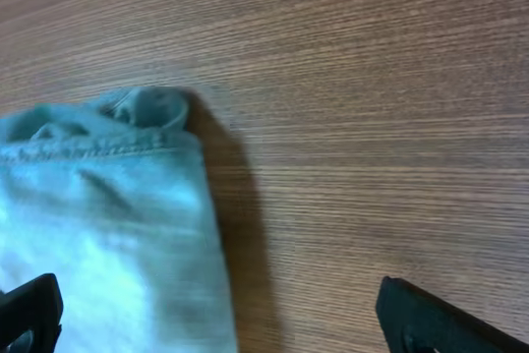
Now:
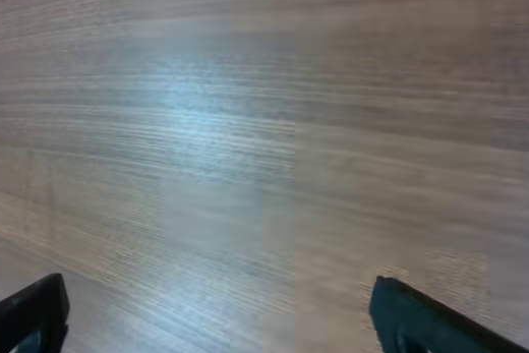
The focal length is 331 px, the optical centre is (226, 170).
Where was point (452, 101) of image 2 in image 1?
[351, 130]
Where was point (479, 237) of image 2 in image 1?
[397, 247]
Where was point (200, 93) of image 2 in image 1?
hidden
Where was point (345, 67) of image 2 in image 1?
[259, 111]
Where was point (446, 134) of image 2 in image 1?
[352, 160]
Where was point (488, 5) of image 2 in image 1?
[362, 48]
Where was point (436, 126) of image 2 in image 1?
[344, 154]
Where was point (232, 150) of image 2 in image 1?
hidden
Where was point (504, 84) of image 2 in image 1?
[388, 112]
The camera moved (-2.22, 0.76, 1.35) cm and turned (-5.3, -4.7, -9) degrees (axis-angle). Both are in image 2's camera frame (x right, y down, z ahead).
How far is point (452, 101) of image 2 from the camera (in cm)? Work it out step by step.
Same point in image 1: (351, 130)
Lens distortion: small
Without the rotation = (351, 130) rotated by (5.3, 4.7, 9) degrees = (392, 120)
Parallax in x = 392 − 452 = -60 px
Pixels from centre = 392 − 226 = 166 px
Depth = (focal length × move right − pixels from centre × move ahead) ÷ parallax = (331 × (-2.22) − 166 × 1.35) ÷ (-60) = (-734.82 − 224.1) ÷ (-60) = -958.92 ÷ (-60) = 16.0 cm
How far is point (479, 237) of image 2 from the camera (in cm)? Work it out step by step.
Same point in image 1: (397, 247)
Lens distortion: small
Without the rotation = (397, 247) rotated by (5.3, 4.7, 9) degrees = (416, 247)
Parallax in x = 416 − 479 = -63 px
Pixels from centre = 416 − 226 = 190 px
Depth = (focal length × move right − pixels from centre × move ahead) ÷ parallax = (331 × (-2.22) − 190 × 1.35) ÷ (-63) = (-734.82 − 256.5) ÷ (-63) = -991.32 ÷ (-63) = 15.7 cm
